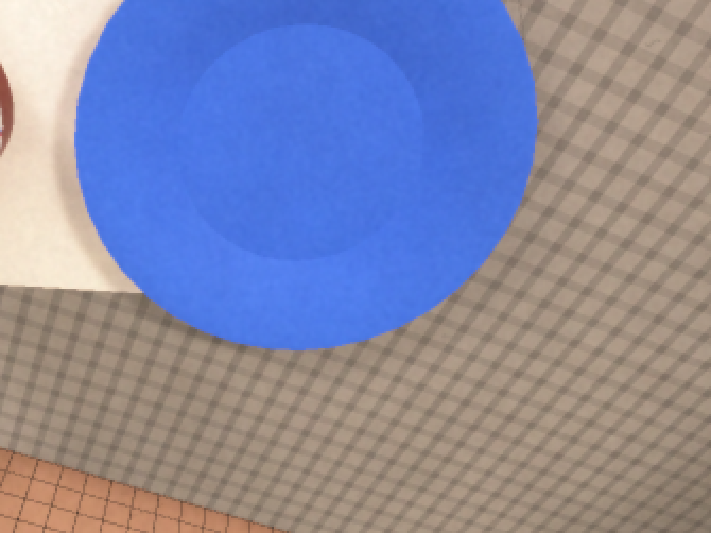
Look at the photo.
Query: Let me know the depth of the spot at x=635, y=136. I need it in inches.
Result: I'd estimate 11.6 in.
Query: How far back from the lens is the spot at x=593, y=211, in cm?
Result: The depth is 30.8 cm.
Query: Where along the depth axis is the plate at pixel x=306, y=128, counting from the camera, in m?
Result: It's 0.273 m away.
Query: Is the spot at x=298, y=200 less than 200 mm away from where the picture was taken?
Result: nope
